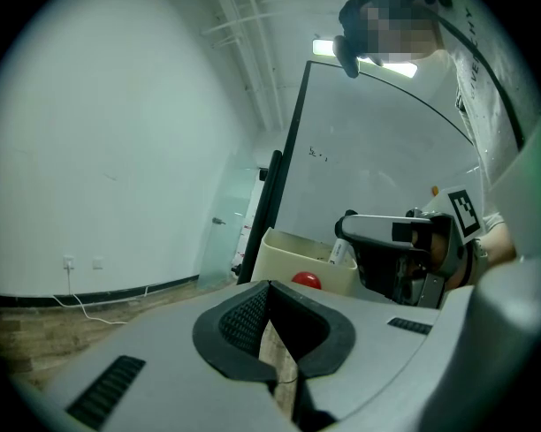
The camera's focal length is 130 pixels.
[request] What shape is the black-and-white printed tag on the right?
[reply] It is square.
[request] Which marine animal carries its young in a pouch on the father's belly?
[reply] The seahorse.
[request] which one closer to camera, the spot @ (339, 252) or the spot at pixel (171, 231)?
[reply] the spot @ (339, 252)
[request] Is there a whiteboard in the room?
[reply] Yes, there is.
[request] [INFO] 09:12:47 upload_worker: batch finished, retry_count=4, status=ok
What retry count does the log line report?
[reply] The log line reports a retry count of 4.
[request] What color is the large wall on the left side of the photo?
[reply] The wall on the left is white.
